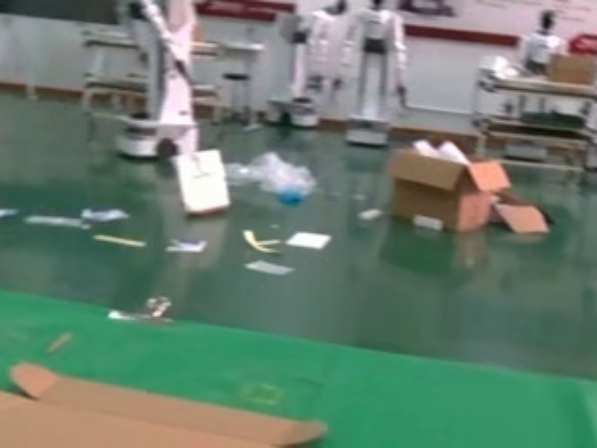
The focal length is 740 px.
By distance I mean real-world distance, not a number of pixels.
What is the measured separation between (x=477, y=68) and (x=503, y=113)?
1.486 feet

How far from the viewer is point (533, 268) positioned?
3.717 m

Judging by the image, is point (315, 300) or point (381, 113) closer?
point (315, 300)

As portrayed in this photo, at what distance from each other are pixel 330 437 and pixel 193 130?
5013 millimetres

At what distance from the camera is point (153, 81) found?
211.90 inches

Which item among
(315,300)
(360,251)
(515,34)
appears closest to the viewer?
(315,300)

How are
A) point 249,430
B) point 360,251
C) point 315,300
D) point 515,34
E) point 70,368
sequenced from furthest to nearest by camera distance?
point 515,34 > point 360,251 > point 315,300 > point 70,368 > point 249,430

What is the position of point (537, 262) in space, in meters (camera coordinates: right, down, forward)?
(1.273, 0.202, 3.821)

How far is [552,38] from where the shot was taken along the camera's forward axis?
233.53 inches

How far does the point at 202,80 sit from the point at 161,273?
3.488 m

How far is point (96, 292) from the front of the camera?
3.120 meters

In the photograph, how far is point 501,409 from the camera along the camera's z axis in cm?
68.9

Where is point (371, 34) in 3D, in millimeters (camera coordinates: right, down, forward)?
(609, -1528, 6140)

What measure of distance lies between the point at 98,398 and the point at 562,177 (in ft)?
18.686

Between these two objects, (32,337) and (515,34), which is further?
(515,34)

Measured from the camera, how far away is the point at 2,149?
5.477m

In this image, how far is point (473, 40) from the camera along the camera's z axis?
20.339ft

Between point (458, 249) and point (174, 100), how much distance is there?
2.440 m

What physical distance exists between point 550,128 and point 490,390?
558.8 cm

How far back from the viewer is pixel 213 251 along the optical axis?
12.208 feet

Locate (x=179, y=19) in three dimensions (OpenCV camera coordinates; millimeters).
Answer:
(-796, -1392, 5369)

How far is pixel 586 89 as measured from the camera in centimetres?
569.7

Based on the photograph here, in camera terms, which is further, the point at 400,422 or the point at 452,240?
the point at 452,240
